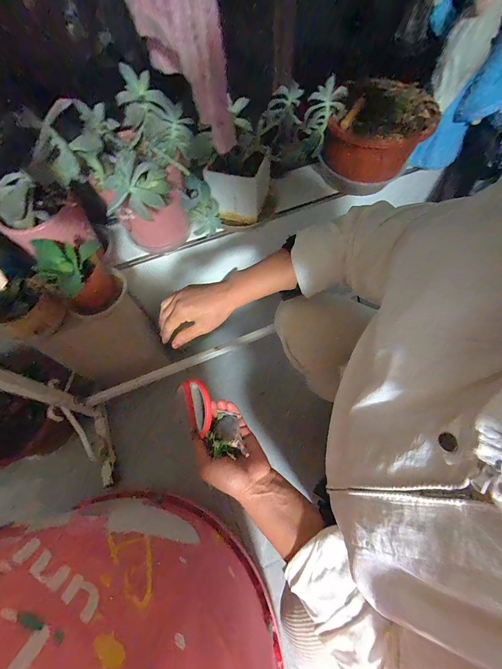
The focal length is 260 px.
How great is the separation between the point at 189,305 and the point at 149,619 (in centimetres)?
37.3

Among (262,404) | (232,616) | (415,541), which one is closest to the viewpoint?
(415,541)

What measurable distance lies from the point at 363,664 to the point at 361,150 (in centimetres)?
78.9

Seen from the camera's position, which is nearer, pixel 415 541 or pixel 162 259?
pixel 415 541

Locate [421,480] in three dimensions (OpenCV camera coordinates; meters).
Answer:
(0.120, 0.102, 0.186)

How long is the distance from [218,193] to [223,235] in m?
0.097

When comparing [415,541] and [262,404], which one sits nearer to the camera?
[415,541]

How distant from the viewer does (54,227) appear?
50.0 centimetres

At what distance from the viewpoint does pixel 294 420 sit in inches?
29.04

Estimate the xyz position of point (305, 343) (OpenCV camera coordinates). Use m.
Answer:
(0.110, 0.018, 0.530)

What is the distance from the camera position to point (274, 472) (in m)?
0.346

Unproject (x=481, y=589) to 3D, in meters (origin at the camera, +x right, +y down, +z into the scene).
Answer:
(0.126, 0.139, 0.144)

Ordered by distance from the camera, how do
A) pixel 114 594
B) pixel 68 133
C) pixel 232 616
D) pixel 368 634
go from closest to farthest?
pixel 368 634 < pixel 114 594 < pixel 232 616 < pixel 68 133

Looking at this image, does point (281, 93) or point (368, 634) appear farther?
point (281, 93)

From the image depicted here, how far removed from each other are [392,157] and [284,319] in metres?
0.437

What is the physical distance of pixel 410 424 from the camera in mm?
201

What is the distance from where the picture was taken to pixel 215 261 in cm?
74.9

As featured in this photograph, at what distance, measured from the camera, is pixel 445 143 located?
545 millimetres

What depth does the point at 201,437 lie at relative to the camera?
375 mm

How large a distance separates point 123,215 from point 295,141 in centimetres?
41.6

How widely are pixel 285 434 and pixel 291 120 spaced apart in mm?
753

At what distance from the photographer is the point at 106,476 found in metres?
0.672

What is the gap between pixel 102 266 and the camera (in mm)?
525
